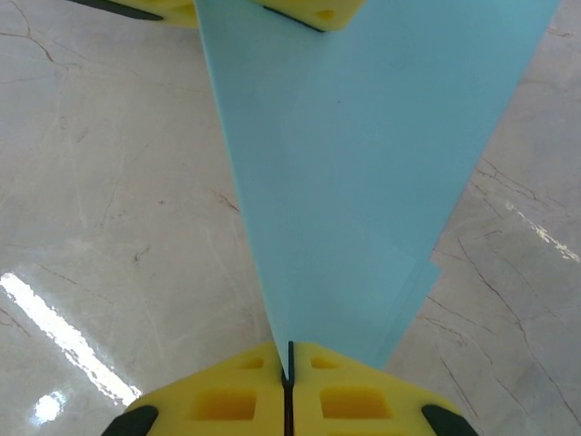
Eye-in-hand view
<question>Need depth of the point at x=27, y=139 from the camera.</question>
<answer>Around 0.114 m.</answer>
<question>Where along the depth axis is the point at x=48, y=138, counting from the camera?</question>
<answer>Around 0.114 m.</answer>
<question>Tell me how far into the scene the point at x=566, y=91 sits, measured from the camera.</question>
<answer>Around 0.123 m.</answer>
